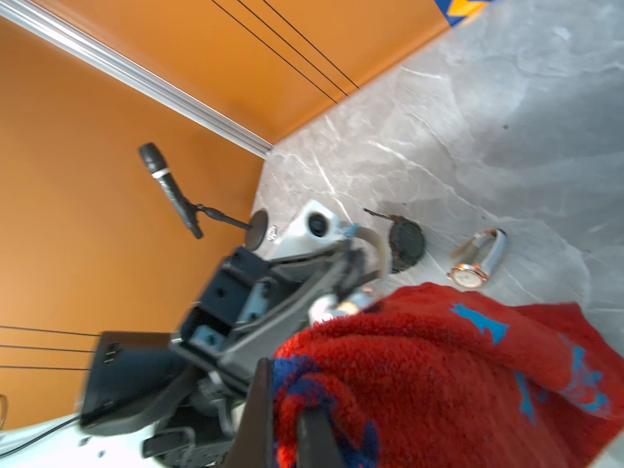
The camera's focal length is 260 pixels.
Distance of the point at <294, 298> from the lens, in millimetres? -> 128
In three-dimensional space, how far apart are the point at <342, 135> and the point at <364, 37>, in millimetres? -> 168
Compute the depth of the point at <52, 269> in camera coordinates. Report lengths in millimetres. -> 574
